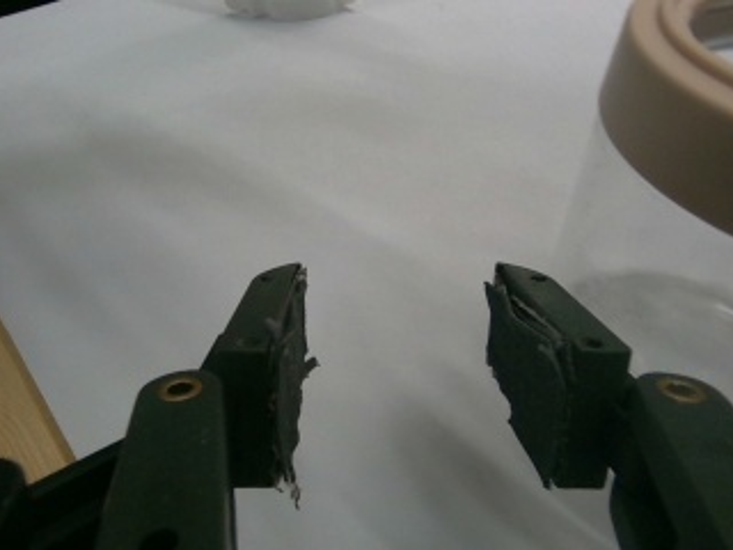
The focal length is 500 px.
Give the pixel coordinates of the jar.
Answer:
(718, 230)

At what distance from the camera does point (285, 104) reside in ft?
0.838

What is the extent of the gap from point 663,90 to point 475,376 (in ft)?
0.302

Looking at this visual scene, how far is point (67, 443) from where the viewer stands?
13.8cm

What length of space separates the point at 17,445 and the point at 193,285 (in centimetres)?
6.9

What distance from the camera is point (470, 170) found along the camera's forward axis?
21.0 centimetres

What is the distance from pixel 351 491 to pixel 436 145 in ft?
0.504

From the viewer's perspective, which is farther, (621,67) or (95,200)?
(95,200)

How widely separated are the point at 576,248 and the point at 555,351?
0.112m

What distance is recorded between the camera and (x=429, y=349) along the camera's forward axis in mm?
152

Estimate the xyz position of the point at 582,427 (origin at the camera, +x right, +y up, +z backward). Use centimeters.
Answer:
(3.2, -2.2, -7.3)

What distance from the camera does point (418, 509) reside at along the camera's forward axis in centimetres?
12.1

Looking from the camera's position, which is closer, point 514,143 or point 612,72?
point 612,72

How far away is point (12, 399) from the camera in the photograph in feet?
0.486

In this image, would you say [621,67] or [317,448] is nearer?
[621,67]

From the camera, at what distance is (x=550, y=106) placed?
241 mm

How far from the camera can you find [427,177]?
20.9 centimetres

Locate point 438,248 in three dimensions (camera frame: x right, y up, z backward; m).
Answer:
(0.026, 0.009, -0.180)
